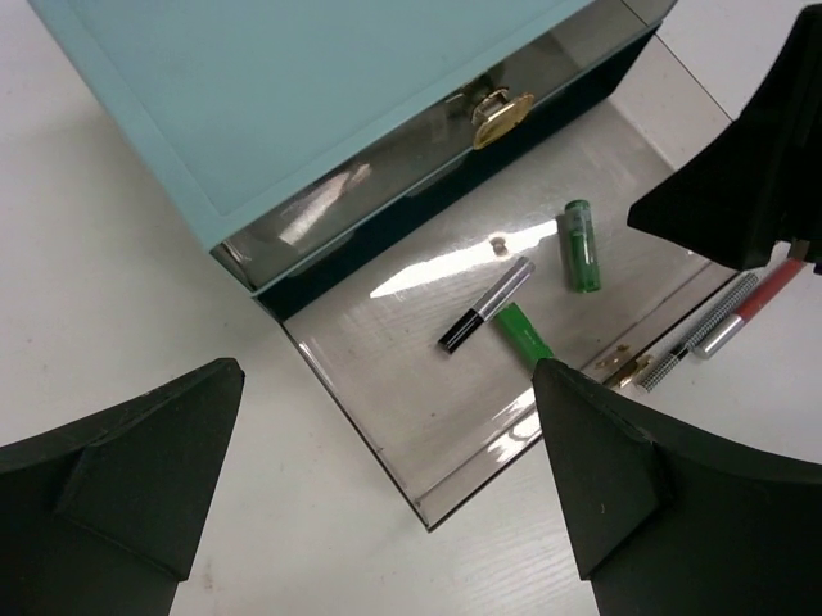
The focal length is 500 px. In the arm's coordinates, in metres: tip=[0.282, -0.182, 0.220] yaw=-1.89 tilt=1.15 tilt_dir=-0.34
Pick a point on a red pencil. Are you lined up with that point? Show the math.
Red pencil: at (786, 272)
Spot straight below the gripper: (395, 416)
Gap right in the picture ≈ 0.304 m
Gap up in the picture ≈ 0.107 m
Picture right, in the arm's axes = (cos(yaw), sin(yaw)) = (cos(-1.89), sin(-1.89)) = (-0.314, -0.949)
Picture up, in the arm's axes = (-sin(yaw), cos(yaw)) = (0.949, -0.314)
Move = gap right · picture right + gap up · picture up = 0.304 · (-0.314, -0.949) + 0.107 · (0.949, -0.314) = (0.006, -0.322) m
Goal = tip + move = (0.282, -0.182) + (0.006, -0.322) = (0.288, -0.504) m
Distance to move = √(0.006² + (-0.322)²) = 0.322 m
Lined up (within 0.02 m)? 0.322 ≥ 0.02, so no
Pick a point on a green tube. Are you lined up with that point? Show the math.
Green tube: at (583, 266)
Spot straight below the gripper: (395, 416)
Gap right in the picture ≈ 0.139 m
Gap up in the picture ≈ 0.107 m
Picture right, in the arm's axes = (cos(yaw), sin(yaw)) = (cos(-1.89), sin(-1.89)) = (-0.314, -0.949)
Picture up, in the arm's axes = (-sin(yaw), cos(yaw)) = (0.949, -0.314)
Move = gap right · picture right + gap up · picture up = 0.139 · (-0.314, -0.949) + 0.107 · (0.949, -0.314) = (0.058, -0.166) m
Goal = tip + move = (0.282, -0.182) + (0.058, -0.166) = (0.340, -0.348) m
Distance to move = √(0.058² + (-0.166)²) = 0.176 m
Lined up (within 0.02 m)? 0.176 ≥ 0.02, so no
